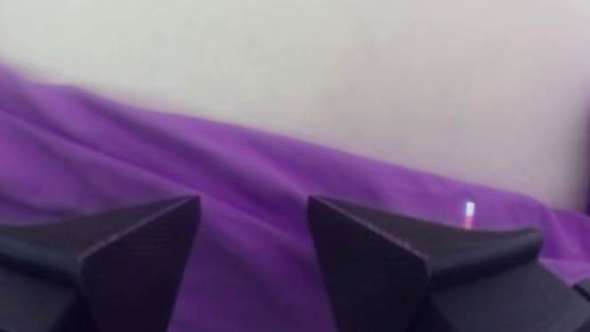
How far is the t-shirt at column 229, row 161 located from the spot at column 283, row 124 (m)? Number only.
0.037

Estimate depth: the spot at column 271, row 283. Give it in m. Number only.
0.114

The spot at column 434, row 109 vs the t-shirt at column 229, row 161: is the first one nearer the camera? Return a boolean.
False

What's the range from the camera to the spot at column 283, row 124 (m)? Number only.
0.139

What's the depth to the spot at column 506, row 93 (m)? Number only.
0.130

Measure how far the spot at column 349, row 23 and the spot at column 506, row 93 are from each other. Give it in m. Number only.
0.092

